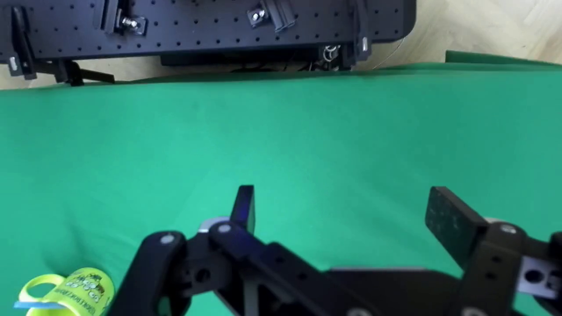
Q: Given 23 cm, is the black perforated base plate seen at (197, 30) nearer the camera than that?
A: No
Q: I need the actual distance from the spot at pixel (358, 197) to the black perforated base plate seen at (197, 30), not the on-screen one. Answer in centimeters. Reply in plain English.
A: Measured in 3D, the distance from the spot at pixel (358, 197) to the black perforated base plate seen at (197, 30) is 37.3 cm.
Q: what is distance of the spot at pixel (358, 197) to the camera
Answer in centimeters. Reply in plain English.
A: Seen from the camera, the spot at pixel (358, 197) lies at a depth of 55.0 cm.
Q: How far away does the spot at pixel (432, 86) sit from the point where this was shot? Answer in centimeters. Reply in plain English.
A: From where the picture was taken, the spot at pixel (432, 86) is about 51.6 cm away.
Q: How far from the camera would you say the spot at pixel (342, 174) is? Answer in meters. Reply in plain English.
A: The spot at pixel (342, 174) appears at a camera distance of 0.542 m.
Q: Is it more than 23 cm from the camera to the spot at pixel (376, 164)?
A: Yes
